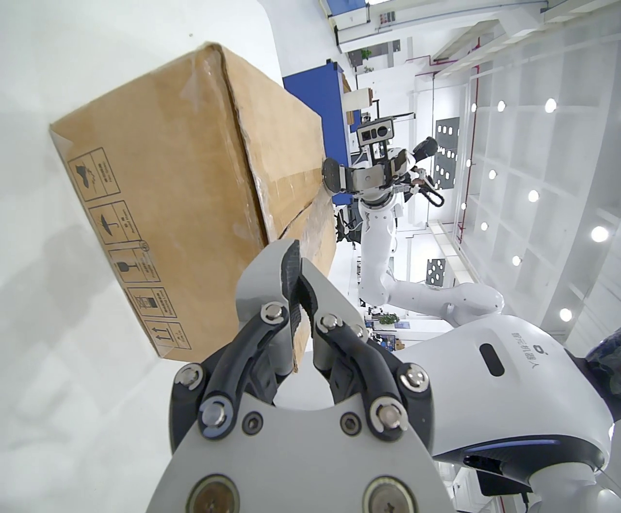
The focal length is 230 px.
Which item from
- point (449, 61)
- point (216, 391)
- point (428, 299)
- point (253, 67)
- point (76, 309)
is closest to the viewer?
point (216, 391)

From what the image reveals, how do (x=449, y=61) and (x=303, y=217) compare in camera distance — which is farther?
(x=449, y=61)

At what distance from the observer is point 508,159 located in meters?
4.752

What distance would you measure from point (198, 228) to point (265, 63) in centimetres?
61.6

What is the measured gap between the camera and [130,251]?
19.2cm

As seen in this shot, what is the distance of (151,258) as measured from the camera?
7.41 inches

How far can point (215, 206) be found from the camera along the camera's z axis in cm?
15.3

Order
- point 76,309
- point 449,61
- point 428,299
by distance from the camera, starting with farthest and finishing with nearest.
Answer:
point 449,61
point 428,299
point 76,309

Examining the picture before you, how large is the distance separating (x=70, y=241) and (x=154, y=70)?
14.8 cm

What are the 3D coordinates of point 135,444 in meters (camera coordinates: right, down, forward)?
(-0.163, 0.180, 0.212)

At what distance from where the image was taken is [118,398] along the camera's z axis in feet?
0.667

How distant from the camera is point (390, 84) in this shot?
20.561 ft

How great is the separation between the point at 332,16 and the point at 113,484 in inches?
280.50

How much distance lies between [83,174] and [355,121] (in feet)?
9.974

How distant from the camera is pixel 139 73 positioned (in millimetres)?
239

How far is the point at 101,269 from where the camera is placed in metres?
0.200

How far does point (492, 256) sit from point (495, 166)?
220.2 centimetres

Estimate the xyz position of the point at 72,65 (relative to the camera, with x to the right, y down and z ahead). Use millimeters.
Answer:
(-197, -168, 175)

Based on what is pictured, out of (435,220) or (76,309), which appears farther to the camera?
(435,220)

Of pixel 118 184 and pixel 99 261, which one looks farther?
pixel 99 261

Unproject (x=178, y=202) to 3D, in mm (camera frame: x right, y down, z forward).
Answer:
(-86, -41, 159)

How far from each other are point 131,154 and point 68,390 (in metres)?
0.187

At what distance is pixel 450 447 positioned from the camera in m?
0.393
